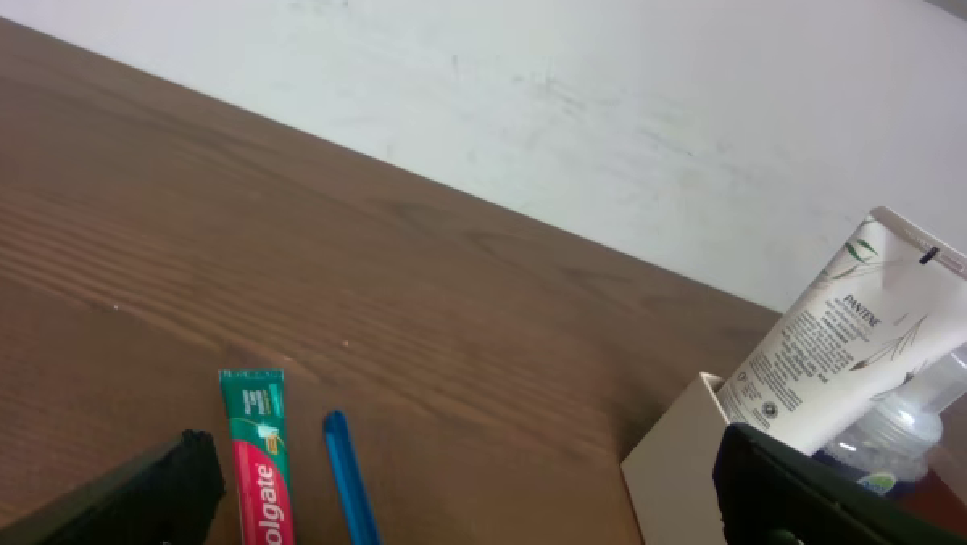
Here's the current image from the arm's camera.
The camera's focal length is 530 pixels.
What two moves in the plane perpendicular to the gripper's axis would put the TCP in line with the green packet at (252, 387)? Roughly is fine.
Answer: left: 11 centimeters, down: 10 centimeters
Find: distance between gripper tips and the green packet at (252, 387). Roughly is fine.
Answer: roughly 21 centimeters
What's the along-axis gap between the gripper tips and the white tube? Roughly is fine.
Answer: roughly 13 centimeters
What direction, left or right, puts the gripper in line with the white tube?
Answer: right
